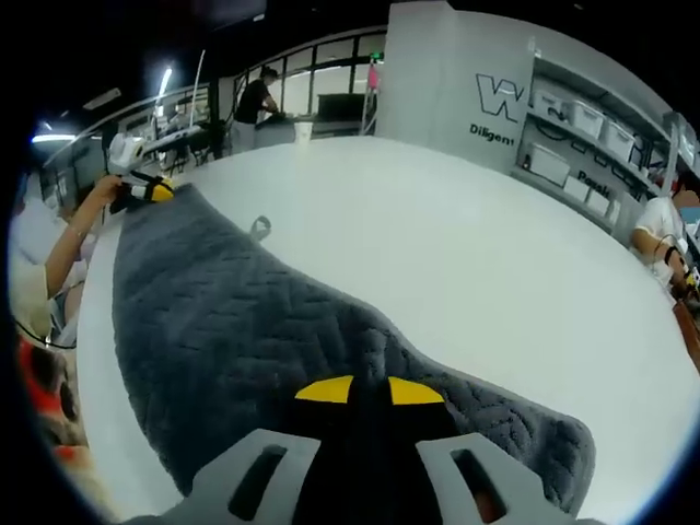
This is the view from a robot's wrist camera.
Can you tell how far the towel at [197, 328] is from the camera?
0.127 m, roughly.
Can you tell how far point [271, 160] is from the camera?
0.539 m, roughly.
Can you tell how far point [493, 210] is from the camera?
0.380 m, roughly.
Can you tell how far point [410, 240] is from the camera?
0.255 m, roughly.
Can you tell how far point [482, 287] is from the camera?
0.202 m, roughly.
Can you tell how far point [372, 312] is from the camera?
0.155 m, roughly.
